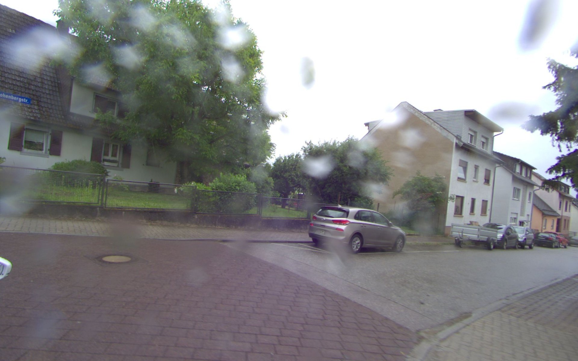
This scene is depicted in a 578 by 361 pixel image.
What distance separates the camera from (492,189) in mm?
28290

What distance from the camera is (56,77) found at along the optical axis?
17.0 metres

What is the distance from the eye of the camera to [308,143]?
1973cm

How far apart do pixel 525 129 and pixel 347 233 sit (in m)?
5.17

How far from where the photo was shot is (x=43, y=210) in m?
7.48

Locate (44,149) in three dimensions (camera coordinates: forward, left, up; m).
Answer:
(15.29, 12.68, 1.91)

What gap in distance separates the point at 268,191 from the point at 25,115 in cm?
1408

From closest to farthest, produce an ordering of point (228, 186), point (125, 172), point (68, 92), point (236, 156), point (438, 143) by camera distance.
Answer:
point (228, 186)
point (68, 92)
point (125, 172)
point (236, 156)
point (438, 143)

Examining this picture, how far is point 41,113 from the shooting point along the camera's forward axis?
1512 centimetres

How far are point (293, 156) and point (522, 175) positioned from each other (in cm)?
2737

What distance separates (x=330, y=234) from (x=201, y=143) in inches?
350

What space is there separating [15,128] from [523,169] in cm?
4620

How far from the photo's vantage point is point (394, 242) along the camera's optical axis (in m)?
10.9

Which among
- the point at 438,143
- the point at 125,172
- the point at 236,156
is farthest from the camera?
the point at 438,143

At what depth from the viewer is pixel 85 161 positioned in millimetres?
16770

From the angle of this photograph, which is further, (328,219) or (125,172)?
(125,172)

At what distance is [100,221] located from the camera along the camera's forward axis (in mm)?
8022

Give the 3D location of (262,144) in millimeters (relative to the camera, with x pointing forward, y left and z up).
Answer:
(17977, 1718, 2569)

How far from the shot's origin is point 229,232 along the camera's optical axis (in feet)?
32.1

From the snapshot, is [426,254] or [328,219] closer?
[328,219]

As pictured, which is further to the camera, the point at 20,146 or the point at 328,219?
the point at 20,146

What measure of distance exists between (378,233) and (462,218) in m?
17.8

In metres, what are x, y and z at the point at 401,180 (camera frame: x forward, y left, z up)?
(25.49, -9.54, 0.71)
